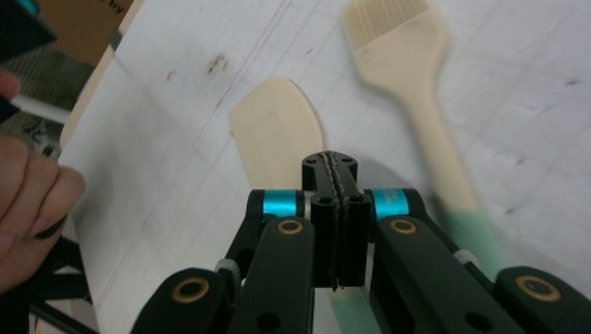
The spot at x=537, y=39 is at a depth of 9 cm.
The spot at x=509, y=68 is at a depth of 9 cm.
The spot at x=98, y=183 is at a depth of 24 cm.
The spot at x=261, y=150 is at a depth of 14 cm.
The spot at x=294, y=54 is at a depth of 15 cm.
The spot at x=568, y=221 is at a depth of 7 cm.
